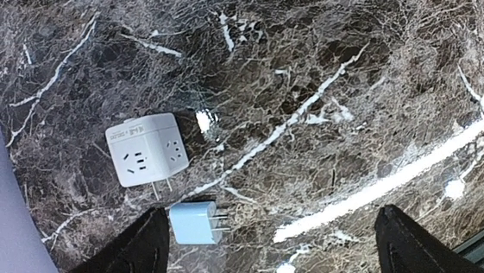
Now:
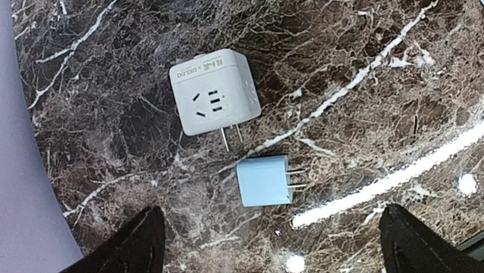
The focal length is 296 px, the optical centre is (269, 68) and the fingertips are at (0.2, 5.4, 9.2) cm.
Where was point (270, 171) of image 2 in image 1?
[195, 216]
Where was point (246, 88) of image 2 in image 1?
[167, 148]
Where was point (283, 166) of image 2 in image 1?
[206, 213]
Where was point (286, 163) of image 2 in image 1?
[211, 209]
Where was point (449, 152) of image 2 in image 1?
[369, 201]
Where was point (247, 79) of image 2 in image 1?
[170, 139]
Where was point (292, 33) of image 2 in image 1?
[213, 92]
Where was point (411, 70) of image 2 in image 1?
[329, 126]
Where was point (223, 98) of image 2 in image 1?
[146, 159]
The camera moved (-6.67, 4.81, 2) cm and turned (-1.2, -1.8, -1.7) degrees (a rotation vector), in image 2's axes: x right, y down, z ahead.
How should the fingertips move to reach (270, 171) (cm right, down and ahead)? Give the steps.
In image 1: (195, 216)
Lens distortion: too large to triangulate
Depth ≈ 23.7 cm
Right of the camera ≈ 0.1 cm
Down from the camera ≈ 8.5 cm
Offset = (right, down, depth) - fingertips = (0.1, 8.5, 23.7) - (0.2, 5.4, 9.2) = (-0.1, 3.1, 14.5) cm
If I closed now, would that point be between the fingertips? no
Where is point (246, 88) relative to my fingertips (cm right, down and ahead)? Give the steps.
In image 1: (167, 148)
Lens distortion: too large to triangulate
Depth ≈ 23.0 cm
Right of the camera = (x - centre x) · depth / focal length = (246 - 269) · 23.0 / 296 = -1.8 cm
Down from the camera = (y - centre y) · depth / focal length = (88 - 68) · 23.0 / 296 = 1.6 cm
Offset = (right, down, depth) - fingertips = (-1.8, 1.6, 23.0) - (0.2, 5.4, 9.2) = (-2.0, -3.8, 13.8) cm
If I closed now, would that point be between the fingertips? no
